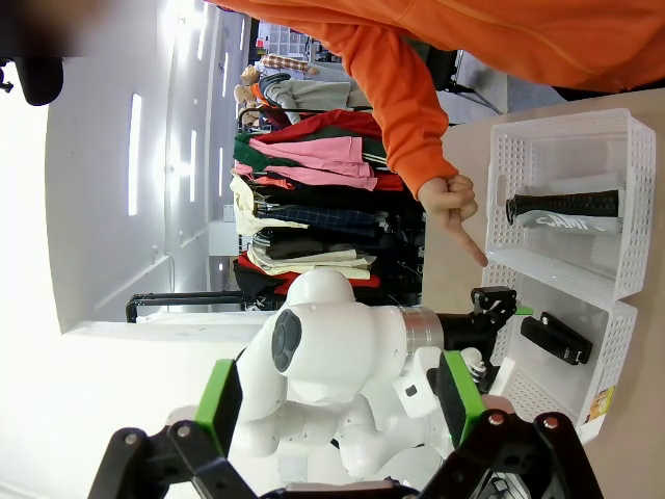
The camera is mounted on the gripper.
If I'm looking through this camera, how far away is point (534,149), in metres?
around 0.551 metres
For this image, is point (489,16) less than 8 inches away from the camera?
no
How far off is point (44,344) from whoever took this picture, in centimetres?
around 172.2 centimetres
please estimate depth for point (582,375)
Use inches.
around 17.3 inches
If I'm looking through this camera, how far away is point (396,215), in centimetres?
around 207.7 centimetres
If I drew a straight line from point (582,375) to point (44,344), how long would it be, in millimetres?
around 2476 millimetres
